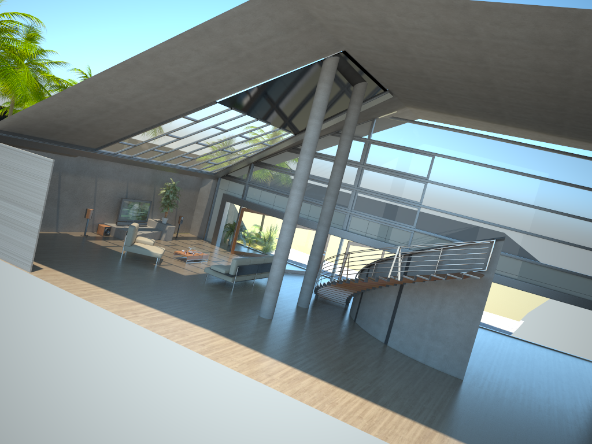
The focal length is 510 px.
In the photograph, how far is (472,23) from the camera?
8.88 meters

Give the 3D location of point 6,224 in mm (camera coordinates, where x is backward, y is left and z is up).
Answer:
(-12669, 7165, -64)

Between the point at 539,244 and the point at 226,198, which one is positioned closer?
the point at 539,244

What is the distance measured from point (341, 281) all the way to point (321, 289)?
2180 mm

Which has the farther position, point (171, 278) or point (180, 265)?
point (180, 265)

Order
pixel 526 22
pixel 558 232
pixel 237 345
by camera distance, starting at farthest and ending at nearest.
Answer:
pixel 558 232 > pixel 237 345 > pixel 526 22

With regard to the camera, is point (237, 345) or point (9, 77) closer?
point (237, 345)

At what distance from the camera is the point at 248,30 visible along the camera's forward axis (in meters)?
10.8

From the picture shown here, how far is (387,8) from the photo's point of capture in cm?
923

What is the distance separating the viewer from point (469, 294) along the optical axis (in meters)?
12.5

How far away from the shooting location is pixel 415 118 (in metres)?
19.9

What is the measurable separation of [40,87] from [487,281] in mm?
21570

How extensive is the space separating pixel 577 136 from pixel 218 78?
11.1 meters

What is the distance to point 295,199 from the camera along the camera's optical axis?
13143 millimetres

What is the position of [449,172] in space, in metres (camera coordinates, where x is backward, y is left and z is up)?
(-17.80, -5.33, 1.72)

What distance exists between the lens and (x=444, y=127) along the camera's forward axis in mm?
17804

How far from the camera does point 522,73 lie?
1099cm

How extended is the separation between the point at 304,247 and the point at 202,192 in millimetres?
5866

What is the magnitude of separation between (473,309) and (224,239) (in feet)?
41.8

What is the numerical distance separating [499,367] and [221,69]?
11.0m

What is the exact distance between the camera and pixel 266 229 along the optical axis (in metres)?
22.0

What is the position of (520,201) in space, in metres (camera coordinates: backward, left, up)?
(-17.14, -7.49, 0.69)

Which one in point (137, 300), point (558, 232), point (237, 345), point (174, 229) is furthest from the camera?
point (174, 229)
